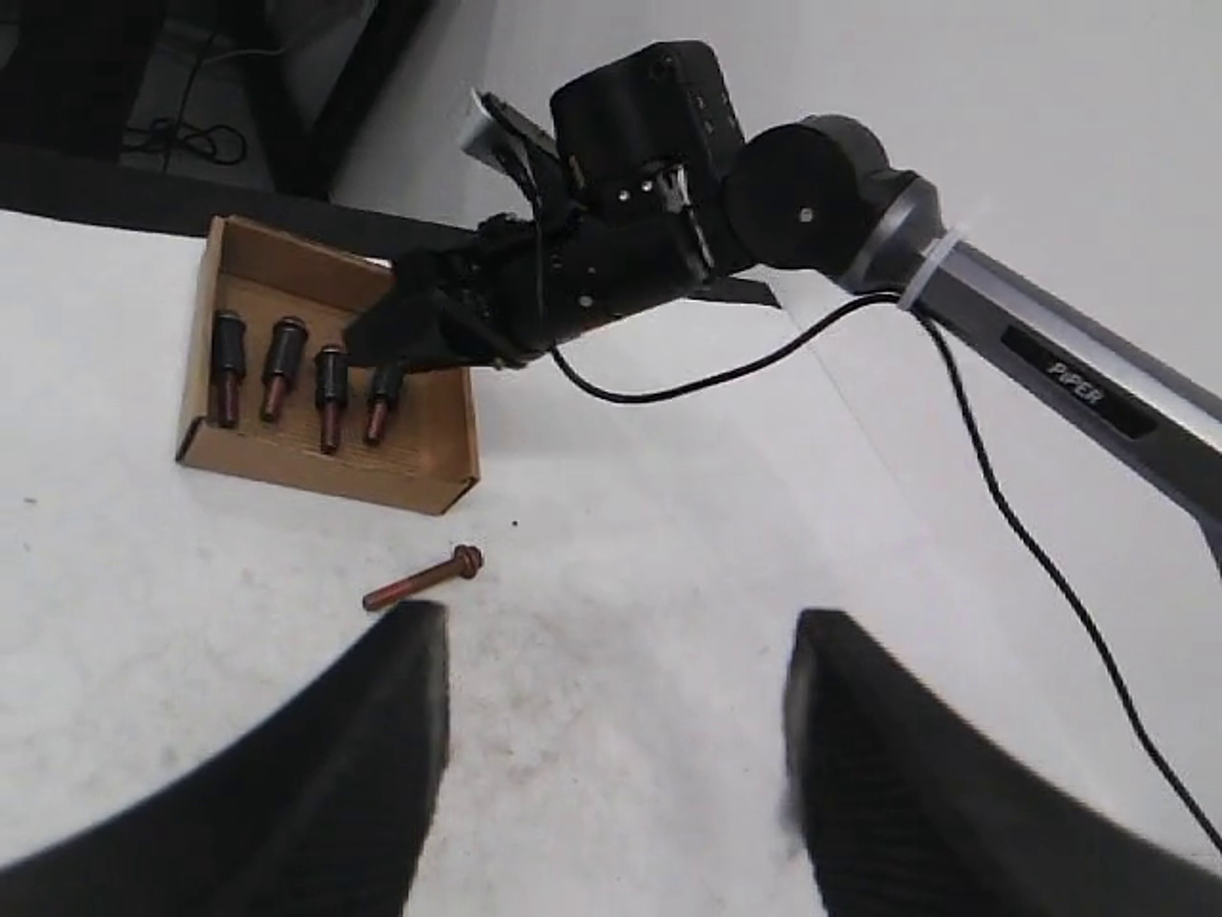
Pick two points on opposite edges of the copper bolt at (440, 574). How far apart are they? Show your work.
Physical size ≈ 6.9 cm
Edge pixels: (371, 612), (480, 554)
Size in the image = √((480 − 371)² + (612 − 554)²) = 123 px
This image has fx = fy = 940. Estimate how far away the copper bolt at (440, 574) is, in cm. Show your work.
Distance = focal length × physical size / size in the image = 940 × 6.9 / 123 = 52.7 cm
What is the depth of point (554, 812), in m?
0.483
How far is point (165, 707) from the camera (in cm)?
40.7
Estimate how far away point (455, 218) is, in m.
1.473
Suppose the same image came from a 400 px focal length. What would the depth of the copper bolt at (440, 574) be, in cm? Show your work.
Distance = focal length × physical size / size in the image = 400 × 6.9 / 123 = 22.4 cm
